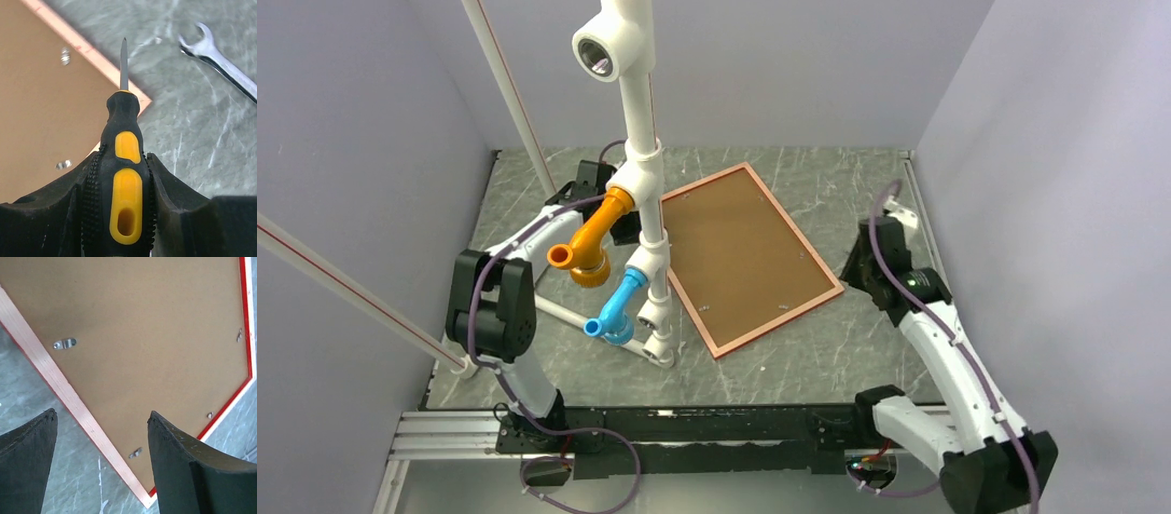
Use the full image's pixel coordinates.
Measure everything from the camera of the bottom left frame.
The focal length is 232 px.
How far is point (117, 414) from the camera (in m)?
0.28
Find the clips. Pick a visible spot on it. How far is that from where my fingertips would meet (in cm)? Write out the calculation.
Where the fingertips would meet: at (102, 414), depth ≈ 14.9 cm
Clips: at (65, 342), depth ≈ 21.2 cm
Forward = object depth - fingertip depth = 21.2 - 14.9 = 6.3 cm
Right of the fingertips ≈ -3.7 cm
Down from the fingertips ≈ -5.8 cm
Straight-line distance = √(forward² + right² + down²) = √(6.3² + (-3.7)² + (-5.8)²) = 9.3 cm
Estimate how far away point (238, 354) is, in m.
0.41
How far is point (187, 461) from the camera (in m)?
0.07
